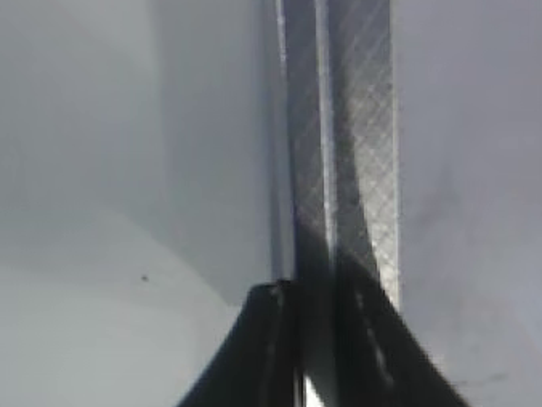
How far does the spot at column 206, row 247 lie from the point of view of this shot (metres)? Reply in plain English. The distance from the camera to the spot at column 206, row 247 is 0.113 metres.
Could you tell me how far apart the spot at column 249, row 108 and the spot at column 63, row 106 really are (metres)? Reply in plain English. The estimated distance from the spot at column 63, row 106 to the spot at column 249, row 108 is 0.025 metres.
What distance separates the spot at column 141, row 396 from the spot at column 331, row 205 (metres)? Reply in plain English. The segment joining the spot at column 141, row 396 and the spot at column 331, row 205 has a length of 0.043 metres.
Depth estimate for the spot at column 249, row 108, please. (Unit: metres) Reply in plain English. Measured from the camera, the spot at column 249, row 108 is 0.103 metres away.
